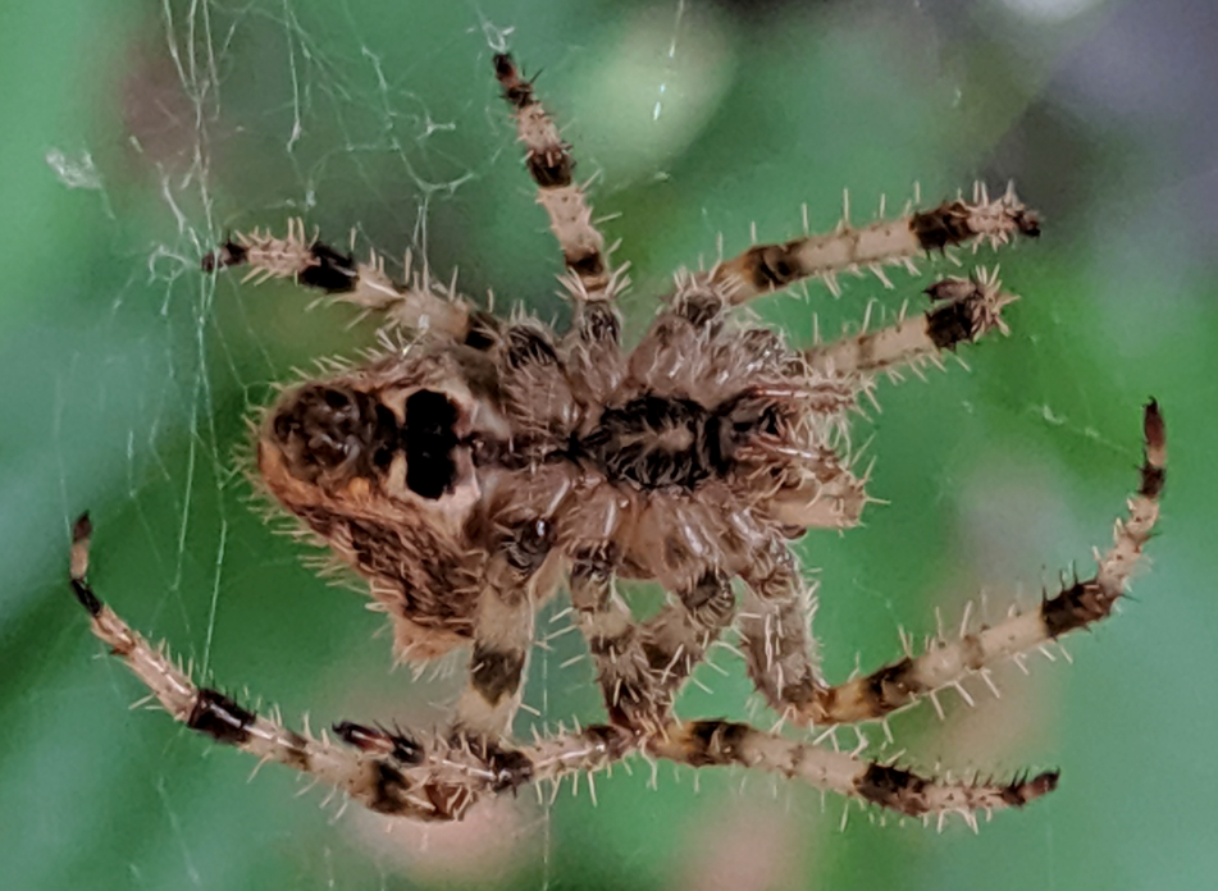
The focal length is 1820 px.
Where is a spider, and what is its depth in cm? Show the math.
Location: (609, 498)
Edges: (78, 544), (1162, 467)
Apparent size = sqrt((1162 - 78)^2 + (544 - 467)^2) = 1087 px
True size ≈ 2.5 cm
Depth = focal length * true size / apparent size = 1820 * 2.5 / 1087 = 4.2 cm
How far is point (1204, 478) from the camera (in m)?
0.053
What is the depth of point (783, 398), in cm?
4.1
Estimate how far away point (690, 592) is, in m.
0.043
